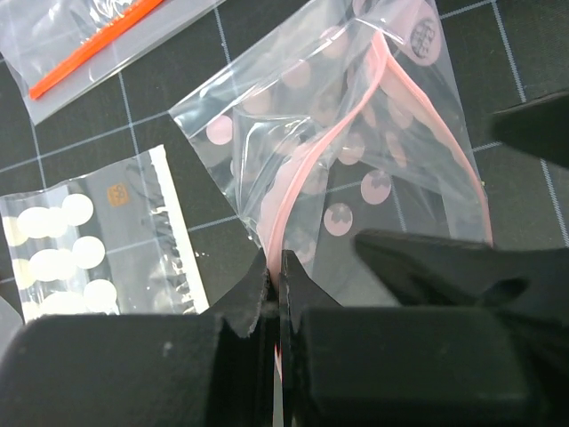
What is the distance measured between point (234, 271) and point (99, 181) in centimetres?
15.3

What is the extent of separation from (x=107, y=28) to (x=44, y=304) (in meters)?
0.263

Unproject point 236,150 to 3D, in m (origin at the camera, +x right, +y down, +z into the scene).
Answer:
(-0.042, -0.055, 0.297)

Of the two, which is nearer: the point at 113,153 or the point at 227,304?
the point at 227,304

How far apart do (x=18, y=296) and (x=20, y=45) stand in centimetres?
24.2

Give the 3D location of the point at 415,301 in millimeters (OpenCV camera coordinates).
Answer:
(41, 27, 109)

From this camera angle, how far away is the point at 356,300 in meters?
0.279

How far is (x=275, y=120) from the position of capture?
0.291 meters

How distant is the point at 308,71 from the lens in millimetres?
288

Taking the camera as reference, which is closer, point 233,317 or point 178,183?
point 233,317

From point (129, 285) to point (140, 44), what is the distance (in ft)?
0.714

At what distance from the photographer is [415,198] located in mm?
278

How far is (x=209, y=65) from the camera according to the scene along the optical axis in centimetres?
30.4

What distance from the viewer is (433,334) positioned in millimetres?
33

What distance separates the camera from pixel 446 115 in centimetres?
27.0

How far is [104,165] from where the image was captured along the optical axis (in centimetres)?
32.1
